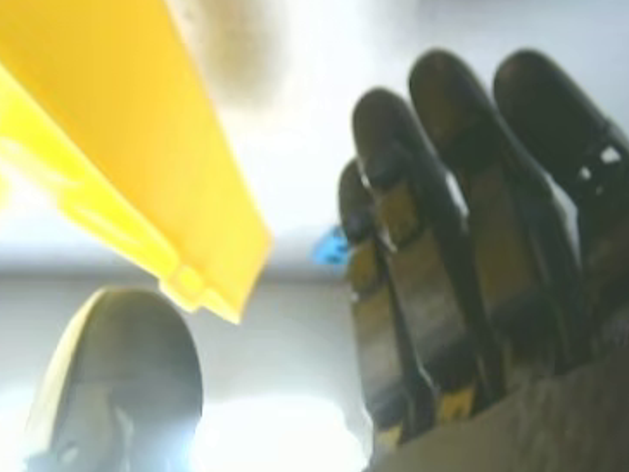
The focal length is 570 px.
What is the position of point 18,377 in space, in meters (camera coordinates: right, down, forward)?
(-0.214, 0.106, 0.454)

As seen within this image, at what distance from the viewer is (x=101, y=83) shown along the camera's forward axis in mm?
128

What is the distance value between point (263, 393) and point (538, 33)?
0.316 meters

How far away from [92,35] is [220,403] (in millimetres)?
342

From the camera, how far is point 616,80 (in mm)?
191

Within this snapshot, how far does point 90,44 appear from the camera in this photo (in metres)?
0.122

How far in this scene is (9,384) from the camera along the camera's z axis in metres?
0.454

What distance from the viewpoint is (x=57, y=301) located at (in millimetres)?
468

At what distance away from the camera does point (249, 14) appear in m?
0.190

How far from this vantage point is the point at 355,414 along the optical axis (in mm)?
393

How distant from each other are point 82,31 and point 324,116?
0.124 metres

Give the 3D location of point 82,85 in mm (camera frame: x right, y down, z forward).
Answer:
(-43, -28, 123)

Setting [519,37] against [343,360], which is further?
[343,360]

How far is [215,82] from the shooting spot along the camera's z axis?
0.223 m

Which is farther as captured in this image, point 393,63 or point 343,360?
point 343,360

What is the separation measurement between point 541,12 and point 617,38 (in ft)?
0.091

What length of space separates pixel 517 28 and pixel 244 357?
1.038 ft

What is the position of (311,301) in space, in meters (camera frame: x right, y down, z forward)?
(-0.002, 0.050, 0.442)

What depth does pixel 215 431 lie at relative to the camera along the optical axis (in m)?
0.420
